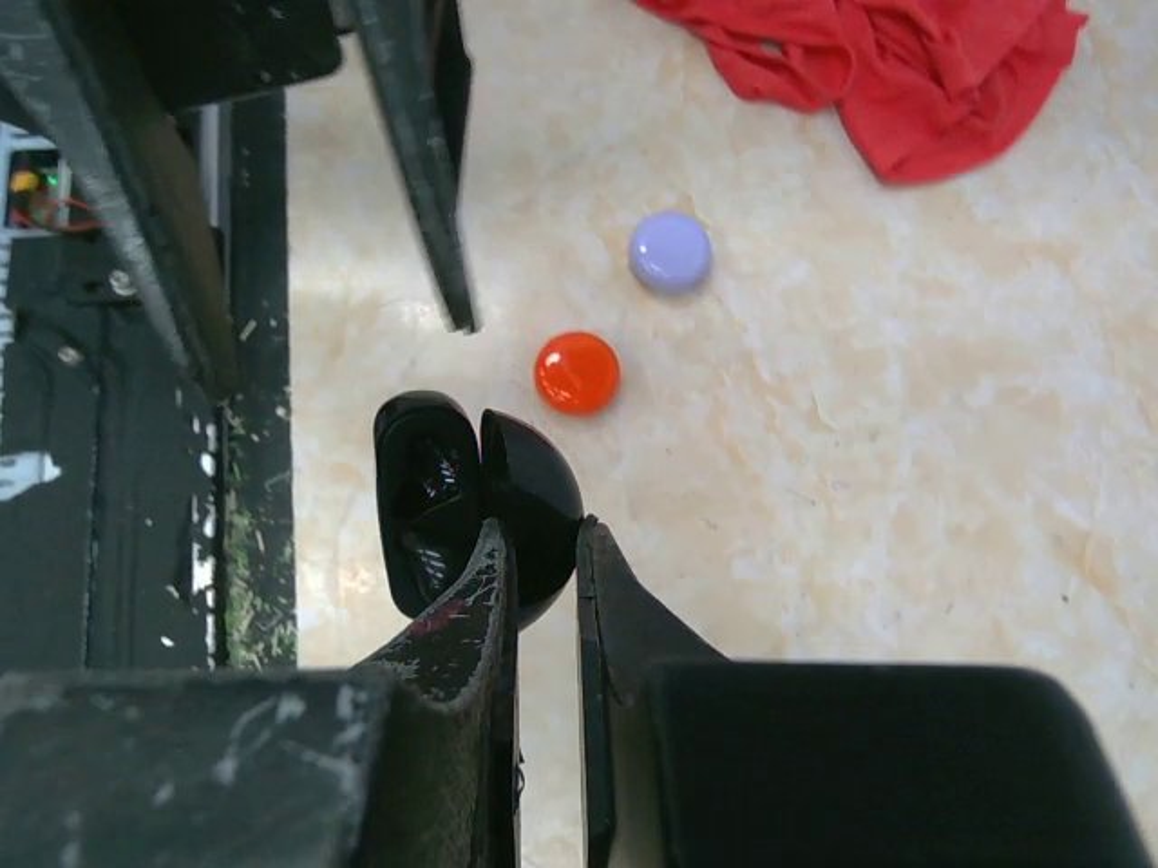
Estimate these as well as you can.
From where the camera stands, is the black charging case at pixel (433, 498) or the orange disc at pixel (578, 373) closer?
black charging case
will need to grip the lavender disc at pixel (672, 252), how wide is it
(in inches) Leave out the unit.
1.9
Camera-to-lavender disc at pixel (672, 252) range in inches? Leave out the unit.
16.5
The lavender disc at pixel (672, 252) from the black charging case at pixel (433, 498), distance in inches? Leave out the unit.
12.0
